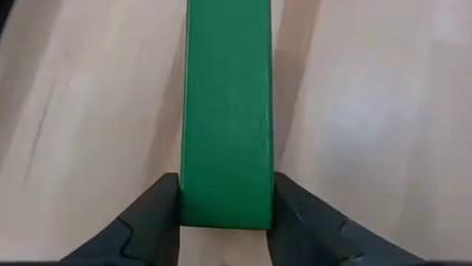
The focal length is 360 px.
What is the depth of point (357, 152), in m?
0.127
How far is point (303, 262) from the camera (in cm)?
7.7
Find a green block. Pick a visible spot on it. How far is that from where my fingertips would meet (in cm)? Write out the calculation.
Where the fingertips would meet: at (223, 192), depth ~ 11.0 cm
Green block: at (228, 163), depth ~ 8.9 cm
Ahead = object depth - fingertip depth = 8.9 - 11.0 = -2.1 cm
Right of the fingertips ~ -0.1 cm
Down from the fingertips ~ -1.1 cm
Distance = sqrt(ahead**2 + right**2 + down**2) = sqrt((-2.1)**2 + (-0.1)**2 + (-1.1)**2) = 2.4 cm
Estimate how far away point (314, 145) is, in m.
0.130
